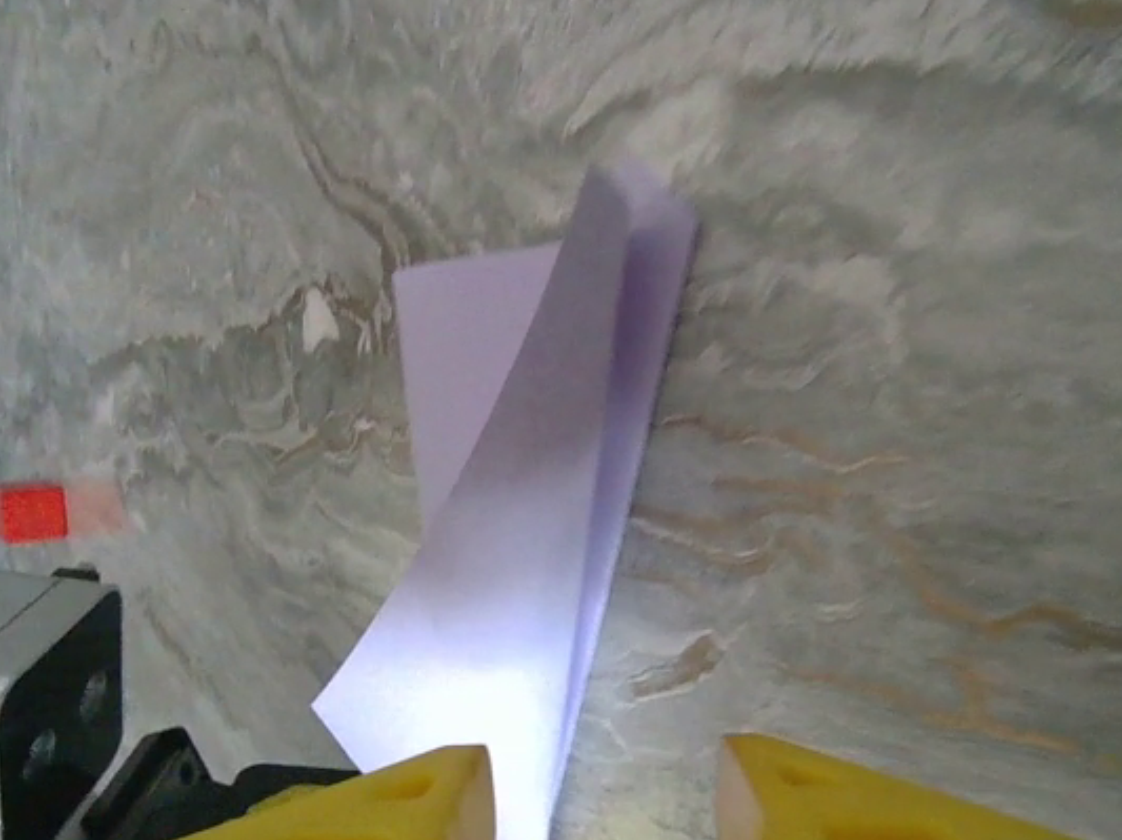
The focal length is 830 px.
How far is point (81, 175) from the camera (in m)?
0.392
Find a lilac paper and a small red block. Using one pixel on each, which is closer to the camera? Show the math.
Lilac paper: pixel (539, 462), depth ≈ 14.0 cm
Small red block: pixel (30, 510), depth ≈ 46.1 cm
Comparison: 14.0 < 46.1
Answer: lilac paper
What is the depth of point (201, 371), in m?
0.303
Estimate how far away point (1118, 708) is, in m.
0.099
